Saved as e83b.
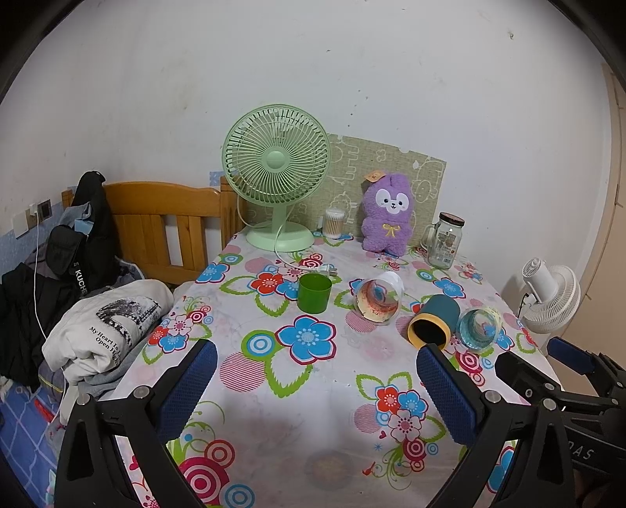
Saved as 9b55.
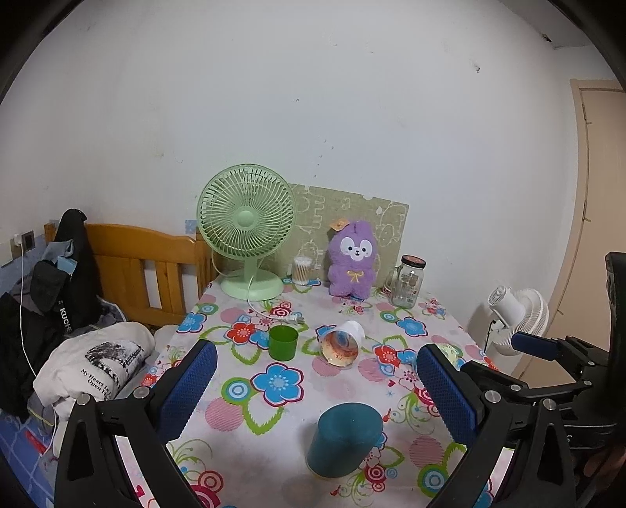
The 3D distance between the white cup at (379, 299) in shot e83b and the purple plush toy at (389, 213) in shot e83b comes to 25.9cm.
